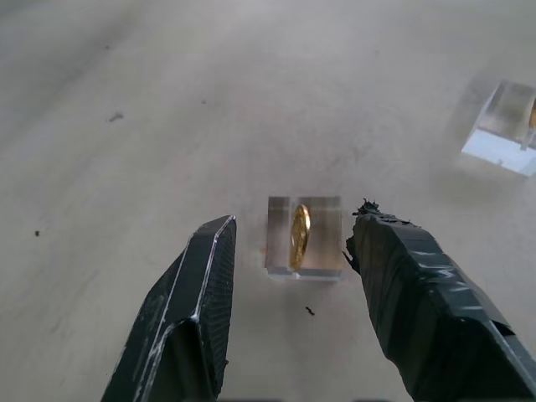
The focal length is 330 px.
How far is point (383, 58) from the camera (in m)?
0.179
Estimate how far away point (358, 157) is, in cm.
14.9
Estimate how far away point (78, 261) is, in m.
0.138
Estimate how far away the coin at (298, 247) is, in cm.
12.3
